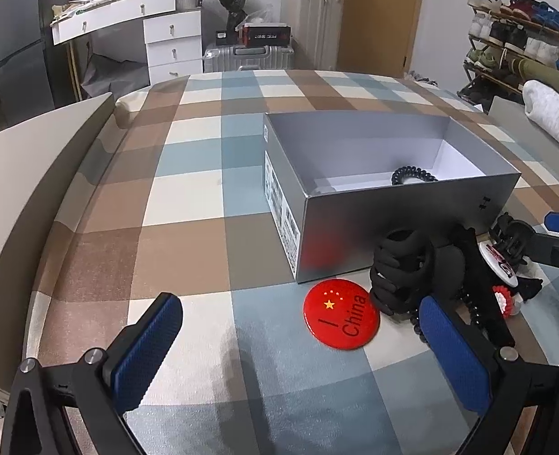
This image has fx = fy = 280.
Q1. Give me the range from the camera to the spot at <215, 352>. [millimetres]
A1. 131

Q2. i need the depth for the spot at <442, 396>
[millimetres]
A2. 109

Q3. Is it the case that the spot at <389, 447> lies farther from the camera than the spot at <510, 134>? Write 1 for yes and 0 for no.
A3. 0

Q4. Find the depth of the spot at <313, 355>. [millimetres]
A4. 132

